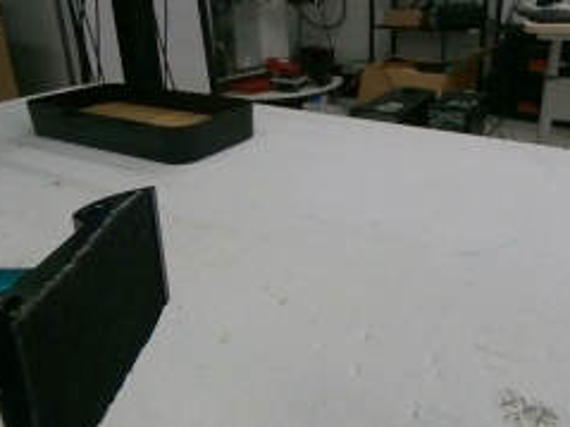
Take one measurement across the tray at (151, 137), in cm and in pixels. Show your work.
Physical size: about 19.9 cm
Opposite edges: (29, 109), (249, 136)
Apparent size = sqrt((249 - 29)^2 + (136 - 109)^2) = 222 px
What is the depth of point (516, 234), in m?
0.282
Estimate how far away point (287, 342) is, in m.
0.204
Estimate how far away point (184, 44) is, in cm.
193.9
